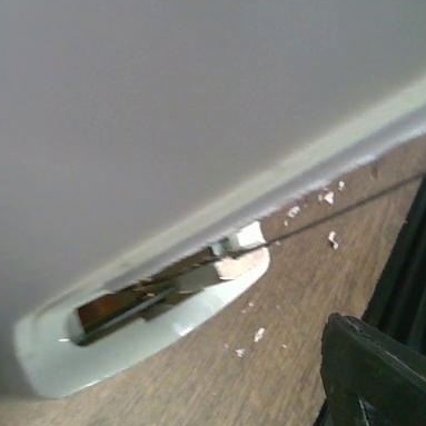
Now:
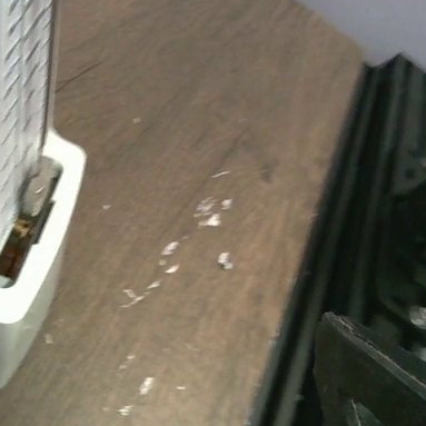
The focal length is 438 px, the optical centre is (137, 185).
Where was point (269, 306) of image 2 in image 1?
[359, 294]
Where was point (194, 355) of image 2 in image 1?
[298, 319]
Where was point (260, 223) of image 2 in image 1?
[364, 213]
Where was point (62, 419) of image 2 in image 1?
[192, 344]
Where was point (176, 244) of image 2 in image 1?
[298, 209]
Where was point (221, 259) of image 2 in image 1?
[330, 237]
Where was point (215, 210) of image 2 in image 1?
[331, 188]
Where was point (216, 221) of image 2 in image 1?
[331, 199]
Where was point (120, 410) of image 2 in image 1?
[237, 351]
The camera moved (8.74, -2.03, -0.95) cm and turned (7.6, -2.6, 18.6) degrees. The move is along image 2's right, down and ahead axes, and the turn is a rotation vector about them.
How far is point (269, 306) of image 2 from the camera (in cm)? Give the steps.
Match in image 1: (359, 294)
Lens distortion: small
Corrected for the turn = (359, 294) rotated by (-7.6, 2.6, -18.6) degrees = (426, 275)
Parallax in x = 426 - 269 = 157 px
Pixels from centre = 426 - 137 = 289 px
Depth = (focal length * move right - pixels from centre * move ahead) / parallax = (438 * 8.74 - 289 * (-0.95)) / 157 = (3828.12 - (-274.55)) / 157 = 4102.67 / 157 = 26.1 cm
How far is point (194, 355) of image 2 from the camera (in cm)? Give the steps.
Match in image 1: (298, 319)
Lens distortion: small
Corrected for the turn = (298, 319) rotated by (-7.6, 2.6, -18.6) degrees = (375, 321)
Parallax in x = 375 - 194 = 181 px
Pixels from centre = 375 - 137 = 238 px
Depth = (focal length * move right - pixels from centre * move ahead) / parallax = (438 * 8.74 - 238 * (-0.95)) / 181 = (3828.12 - (-226.1)) / 181 = 4054.22 / 181 = 22.4 cm
